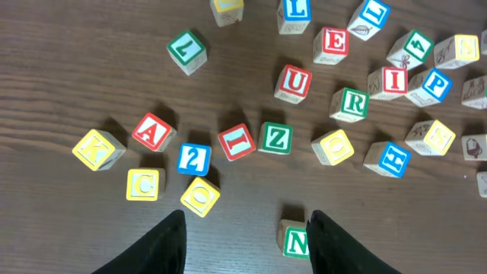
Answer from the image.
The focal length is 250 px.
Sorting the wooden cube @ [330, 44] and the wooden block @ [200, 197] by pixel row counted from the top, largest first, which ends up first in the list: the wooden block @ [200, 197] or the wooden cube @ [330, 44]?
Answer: the wooden block
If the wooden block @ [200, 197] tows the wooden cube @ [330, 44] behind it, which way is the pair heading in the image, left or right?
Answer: left
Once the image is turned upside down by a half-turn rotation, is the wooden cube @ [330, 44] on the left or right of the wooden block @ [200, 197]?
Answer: left
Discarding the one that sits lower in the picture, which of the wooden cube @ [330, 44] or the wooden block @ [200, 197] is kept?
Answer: the wooden cube
